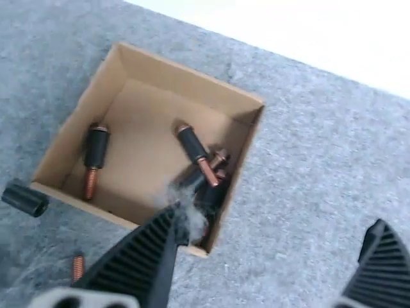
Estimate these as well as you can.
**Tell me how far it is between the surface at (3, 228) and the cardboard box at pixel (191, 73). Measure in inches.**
8.9 in

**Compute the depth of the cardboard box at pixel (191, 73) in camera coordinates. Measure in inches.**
11.0 in

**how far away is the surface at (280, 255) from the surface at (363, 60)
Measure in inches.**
9.2 in

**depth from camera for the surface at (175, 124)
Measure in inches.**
12.3 in

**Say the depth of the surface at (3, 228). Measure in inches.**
10.3 in

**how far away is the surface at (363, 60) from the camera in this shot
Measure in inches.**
12.9 in

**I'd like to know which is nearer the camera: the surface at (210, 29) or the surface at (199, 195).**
the surface at (199, 195)

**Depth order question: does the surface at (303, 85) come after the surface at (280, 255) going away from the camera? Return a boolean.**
true

